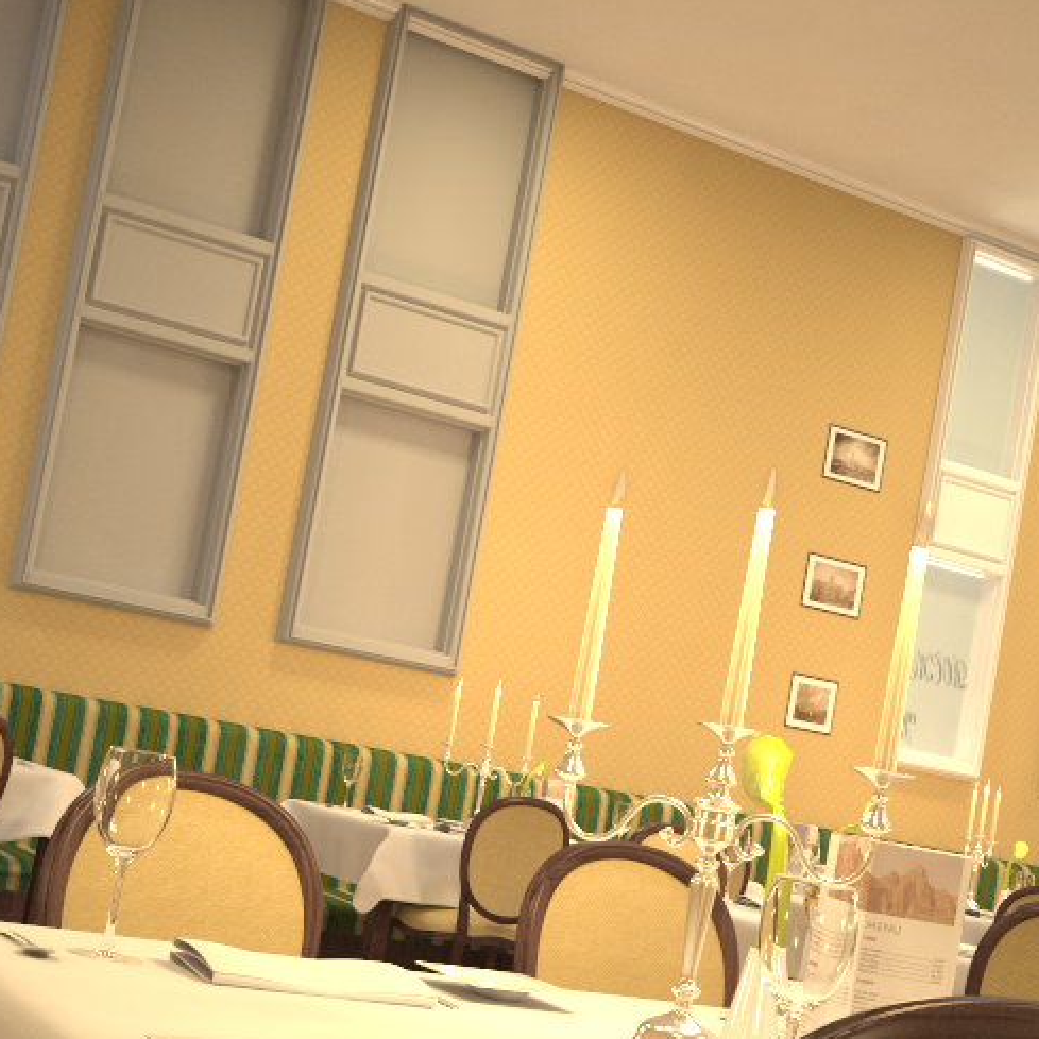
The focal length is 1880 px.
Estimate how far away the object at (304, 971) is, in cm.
212.0
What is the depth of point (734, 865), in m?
5.62
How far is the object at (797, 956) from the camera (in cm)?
251.1
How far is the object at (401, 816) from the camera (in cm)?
780.6
